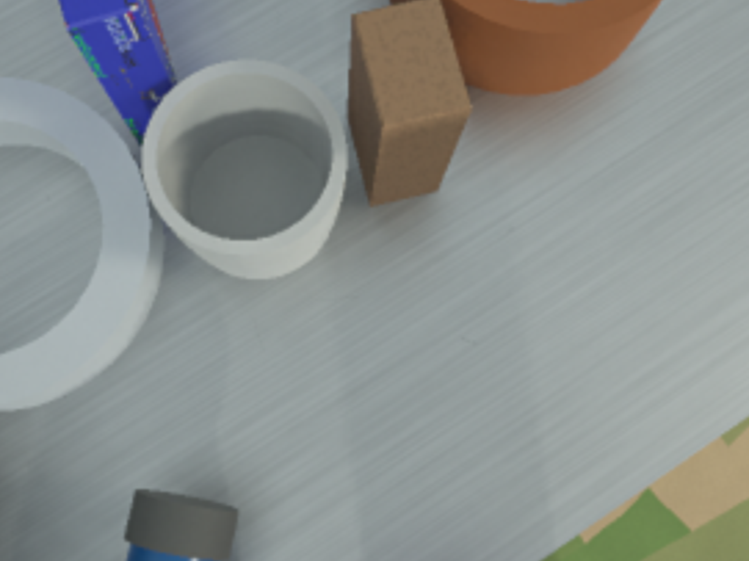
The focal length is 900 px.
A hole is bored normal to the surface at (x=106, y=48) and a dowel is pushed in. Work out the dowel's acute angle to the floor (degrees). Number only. 0
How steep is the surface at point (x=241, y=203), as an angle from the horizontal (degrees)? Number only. 0
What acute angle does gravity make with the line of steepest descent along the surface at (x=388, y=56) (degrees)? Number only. 90
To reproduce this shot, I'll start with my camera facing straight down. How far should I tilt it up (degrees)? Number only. 11
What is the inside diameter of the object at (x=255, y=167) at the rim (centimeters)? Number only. 5.0
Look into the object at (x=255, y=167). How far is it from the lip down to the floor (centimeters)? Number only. 4.7
